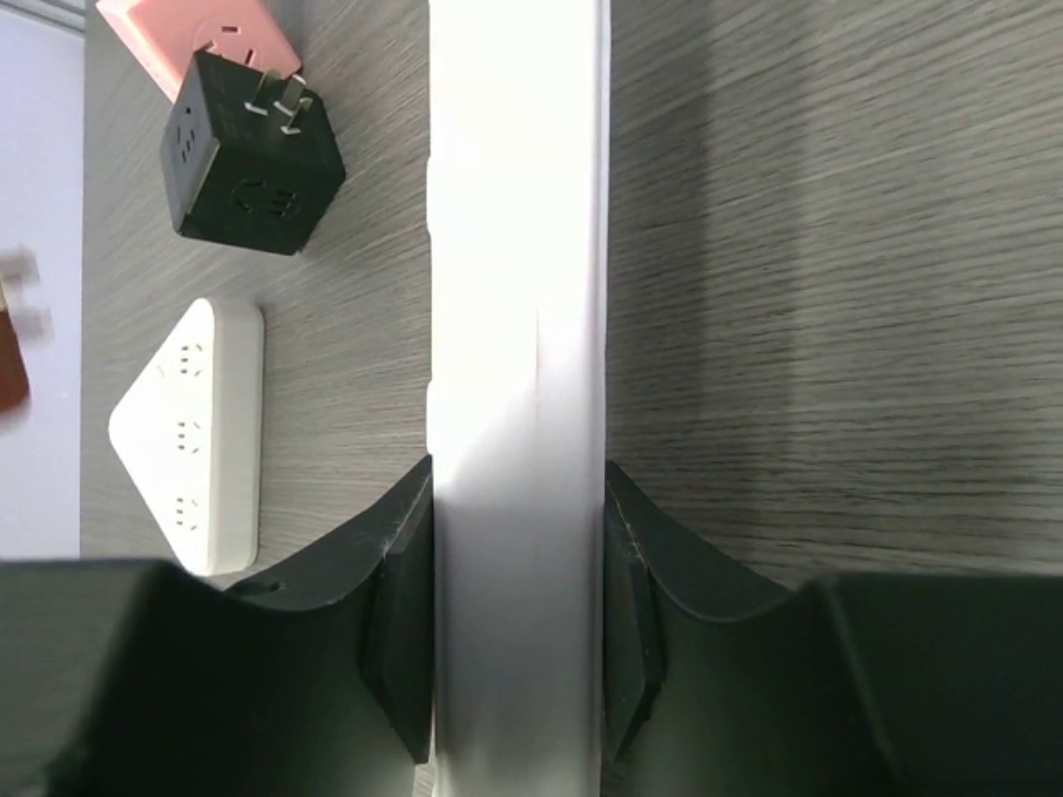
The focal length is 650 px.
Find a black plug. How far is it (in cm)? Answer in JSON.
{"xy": [253, 165], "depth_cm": 27.9}
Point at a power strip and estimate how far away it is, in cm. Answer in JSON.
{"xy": [186, 424], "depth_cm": 35.1}
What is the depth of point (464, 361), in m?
0.11
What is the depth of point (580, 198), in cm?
10.5
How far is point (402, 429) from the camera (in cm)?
26.4
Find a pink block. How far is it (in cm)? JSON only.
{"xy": [160, 32], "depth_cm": 28.7}
